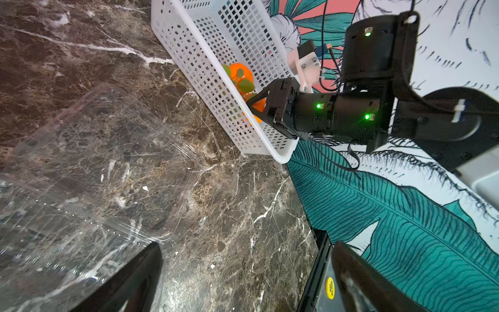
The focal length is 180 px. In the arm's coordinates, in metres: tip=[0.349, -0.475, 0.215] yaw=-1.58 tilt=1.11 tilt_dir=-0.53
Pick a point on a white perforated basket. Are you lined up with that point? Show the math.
White perforated basket: at (210, 34)
Going straight down, the gripper lands at: (135, 242)
Error right in the picture ≈ 0.053 m
Error up in the picture ≈ 0.394 m
Picture right, in the arm's axes = (cos(yaw), sin(yaw)) = (cos(-1.58), sin(-1.58)) = (-0.009, -1.000)
Picture up, in the arm's axes = (-sin(yaw), cos(yaw)) = (1.000, -0.009)
Move = error right · picture right + error up · picture up = 0.053 · (-0.009, -1.000) + 0.394 · (1.000, -0.009) = (0.394, -0.057) m
Goal = tip + move = (0.349, -0.475) + (0.394, -0.057) = (0.743, -0.532) m
Distance to move = √(0.394² + (-0.057)²) = 0.398 m
Lined up (within 0.02 m)? 0.398 ≥ 0.02, so no
